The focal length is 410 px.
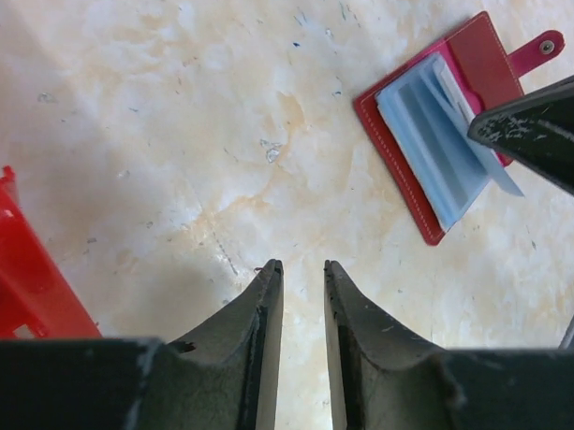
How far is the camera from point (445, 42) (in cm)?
27.9

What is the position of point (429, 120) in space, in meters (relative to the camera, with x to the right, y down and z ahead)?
(0.091, -0.060, 0.254)

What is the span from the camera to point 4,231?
78 millimetres

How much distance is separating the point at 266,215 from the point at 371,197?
0.070 metres

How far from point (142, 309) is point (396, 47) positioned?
0.704ft

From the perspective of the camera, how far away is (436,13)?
0.924ft

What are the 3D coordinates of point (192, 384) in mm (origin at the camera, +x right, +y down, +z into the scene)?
(-11, 20, 48)

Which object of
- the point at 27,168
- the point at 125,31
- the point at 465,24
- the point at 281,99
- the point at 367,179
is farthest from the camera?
the point at 465,24

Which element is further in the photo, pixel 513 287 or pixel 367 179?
pixel 513 287

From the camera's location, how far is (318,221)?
0.211 m

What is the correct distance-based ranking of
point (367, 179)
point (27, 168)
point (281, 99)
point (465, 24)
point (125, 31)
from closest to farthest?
1. point (27, 168)
2. point (125, 31)
3. point (281, 99)
4. point (367, 179)
5. point (465, 24)

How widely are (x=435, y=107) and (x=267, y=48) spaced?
0.119 meters

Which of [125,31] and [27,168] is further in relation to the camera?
[125,31]

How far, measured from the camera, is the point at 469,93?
0.940ft

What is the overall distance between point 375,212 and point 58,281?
17.3 cm

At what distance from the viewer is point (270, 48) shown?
0.206 m

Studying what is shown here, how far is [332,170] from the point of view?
21.9 centimetres

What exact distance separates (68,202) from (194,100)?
0.068 meters

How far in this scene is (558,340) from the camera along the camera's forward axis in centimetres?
32.5

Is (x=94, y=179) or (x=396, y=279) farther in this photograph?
(x=396, y=279)

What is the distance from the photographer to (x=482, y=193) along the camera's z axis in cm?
29.0

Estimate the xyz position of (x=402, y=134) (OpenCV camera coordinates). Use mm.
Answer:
(69, -49, 241)

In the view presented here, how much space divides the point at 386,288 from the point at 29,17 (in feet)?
0.678
